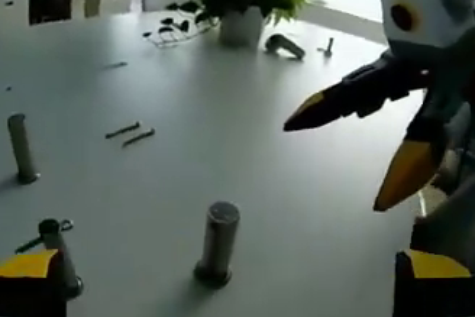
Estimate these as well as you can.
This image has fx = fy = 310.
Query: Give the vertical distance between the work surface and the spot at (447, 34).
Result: roughly 192 mm
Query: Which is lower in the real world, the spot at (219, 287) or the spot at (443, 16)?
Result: the spot at (219, 287)
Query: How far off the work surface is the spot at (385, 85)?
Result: roughly 131 mm
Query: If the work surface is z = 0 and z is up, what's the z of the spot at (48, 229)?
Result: roughly 64 mm
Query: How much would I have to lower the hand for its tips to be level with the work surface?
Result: roughly 88 mm
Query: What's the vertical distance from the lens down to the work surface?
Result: roughly 190 mm
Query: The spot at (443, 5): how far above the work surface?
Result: roughly 212 mm
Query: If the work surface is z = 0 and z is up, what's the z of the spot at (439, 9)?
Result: roughly 209 mm
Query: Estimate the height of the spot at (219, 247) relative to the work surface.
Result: roughly 40 mm
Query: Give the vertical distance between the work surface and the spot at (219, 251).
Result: roughly 36 mm
